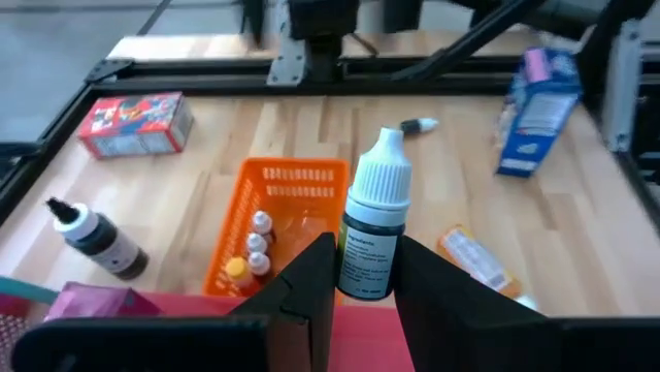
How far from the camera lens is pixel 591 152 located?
1.338ft

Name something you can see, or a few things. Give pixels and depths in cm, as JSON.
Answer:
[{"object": "small dropper bottle", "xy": [371, 229], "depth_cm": 8.9}, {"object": "orange tray", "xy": [284, 221], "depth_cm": 37.0}]

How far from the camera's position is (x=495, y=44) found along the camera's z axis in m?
0.542

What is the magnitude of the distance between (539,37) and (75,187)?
73.1cm

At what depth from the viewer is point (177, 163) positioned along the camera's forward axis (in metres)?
0.432

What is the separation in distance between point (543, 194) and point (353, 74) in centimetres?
30.4

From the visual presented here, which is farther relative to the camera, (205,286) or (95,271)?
(95,271)

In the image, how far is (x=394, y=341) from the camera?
0.954 ft

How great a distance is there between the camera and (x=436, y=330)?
0.070 metres

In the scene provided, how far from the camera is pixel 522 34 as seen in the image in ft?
1.844

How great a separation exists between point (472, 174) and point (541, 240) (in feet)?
0.335

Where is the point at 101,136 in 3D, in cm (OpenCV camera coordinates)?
(-29.0, -6.6, 41.5)

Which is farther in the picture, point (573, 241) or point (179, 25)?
point (179, 25)

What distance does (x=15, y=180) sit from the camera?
40.5 cm

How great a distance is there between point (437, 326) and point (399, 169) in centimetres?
3.9

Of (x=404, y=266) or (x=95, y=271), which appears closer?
(x=404, y=266)

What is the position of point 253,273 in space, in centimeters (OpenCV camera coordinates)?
(-7.1, 7.5, 29.8)

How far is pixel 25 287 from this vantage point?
25.2 centimetres
